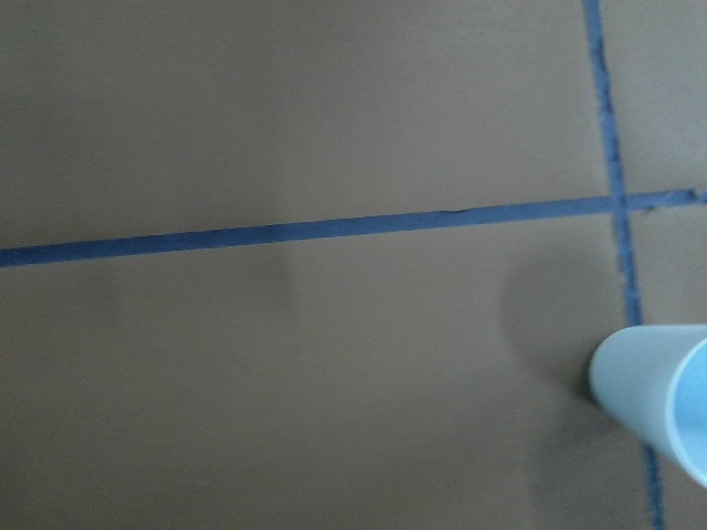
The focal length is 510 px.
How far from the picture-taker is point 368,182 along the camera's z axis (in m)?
0.284

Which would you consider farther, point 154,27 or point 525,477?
point 525,477

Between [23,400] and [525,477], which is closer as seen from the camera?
[23,400]

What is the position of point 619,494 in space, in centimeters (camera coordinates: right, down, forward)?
(15.7, 13.4, 30.1)

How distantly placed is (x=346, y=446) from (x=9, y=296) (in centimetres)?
19.7

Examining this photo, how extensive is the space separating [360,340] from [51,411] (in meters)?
0.169

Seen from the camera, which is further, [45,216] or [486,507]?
[486,507]

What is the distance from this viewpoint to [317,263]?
0.927ft

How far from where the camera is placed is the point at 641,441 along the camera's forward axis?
30.3 cm

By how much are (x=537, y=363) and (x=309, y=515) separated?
15.4 centimetres

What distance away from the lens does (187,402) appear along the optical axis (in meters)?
0.279

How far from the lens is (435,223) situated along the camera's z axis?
28.9 centimetres

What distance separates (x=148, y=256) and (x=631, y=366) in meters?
0.262

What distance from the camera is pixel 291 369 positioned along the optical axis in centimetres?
28.3

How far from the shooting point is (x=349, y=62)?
0.281 meters

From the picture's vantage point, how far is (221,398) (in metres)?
0.281

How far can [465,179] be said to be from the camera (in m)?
0.288

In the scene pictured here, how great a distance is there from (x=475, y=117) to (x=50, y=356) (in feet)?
0.867

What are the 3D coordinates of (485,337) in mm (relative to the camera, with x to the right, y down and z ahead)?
(75, 40, 291)

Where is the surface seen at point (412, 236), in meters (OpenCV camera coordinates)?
(0.033, -0.017, 0.286)

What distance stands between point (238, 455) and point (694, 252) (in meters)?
0.286
